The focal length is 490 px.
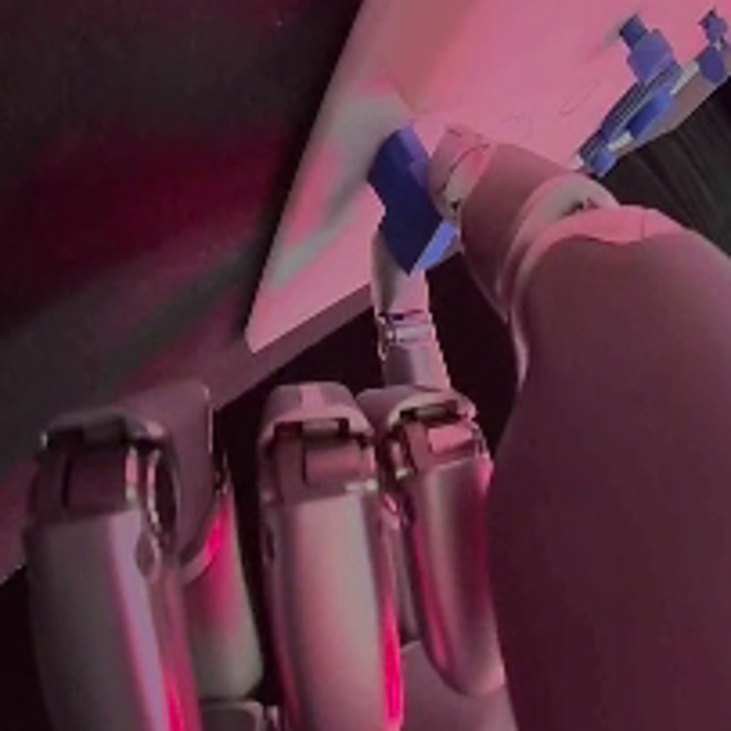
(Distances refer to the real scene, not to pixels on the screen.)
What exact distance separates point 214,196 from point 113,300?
0.032 meters

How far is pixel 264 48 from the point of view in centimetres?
8.4

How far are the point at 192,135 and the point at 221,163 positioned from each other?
1.3 centimetres

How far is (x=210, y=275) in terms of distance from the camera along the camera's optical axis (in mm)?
139

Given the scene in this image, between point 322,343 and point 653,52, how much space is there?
0.224m

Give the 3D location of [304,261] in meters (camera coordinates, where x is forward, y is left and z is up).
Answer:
(0.153, 0.020, 0.025)

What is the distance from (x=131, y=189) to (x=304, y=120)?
0.134ft

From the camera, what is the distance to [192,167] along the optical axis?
3.85 inches

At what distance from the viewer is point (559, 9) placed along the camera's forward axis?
0.288 ft

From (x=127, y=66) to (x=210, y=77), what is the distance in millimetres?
17

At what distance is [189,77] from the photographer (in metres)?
0.078

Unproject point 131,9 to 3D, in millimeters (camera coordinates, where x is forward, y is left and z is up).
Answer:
(61, 36, 38)

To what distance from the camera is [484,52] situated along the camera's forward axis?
0.283ft

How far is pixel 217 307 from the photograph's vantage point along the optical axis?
6.26 inches

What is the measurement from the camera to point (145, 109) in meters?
0.078

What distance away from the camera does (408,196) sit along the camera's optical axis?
0.110 m

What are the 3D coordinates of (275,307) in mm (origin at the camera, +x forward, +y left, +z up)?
(168, 31, 15)
